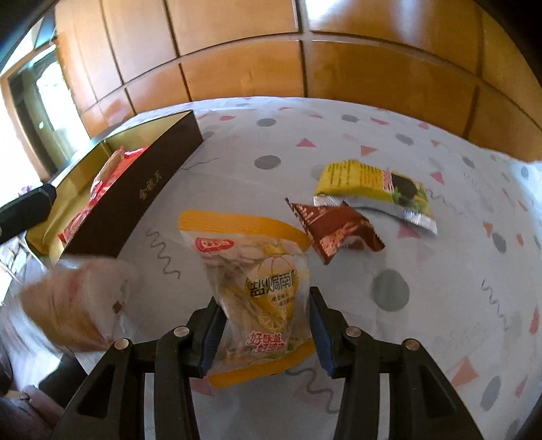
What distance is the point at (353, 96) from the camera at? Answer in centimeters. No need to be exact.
35 cm or so.
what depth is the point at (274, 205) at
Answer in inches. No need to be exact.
Looks like 7 in.
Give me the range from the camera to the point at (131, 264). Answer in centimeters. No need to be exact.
16 cm from the camera.
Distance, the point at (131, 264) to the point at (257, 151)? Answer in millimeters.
I get 193 mm.
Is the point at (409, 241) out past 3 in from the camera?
Yep
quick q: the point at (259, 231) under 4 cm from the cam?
Nope
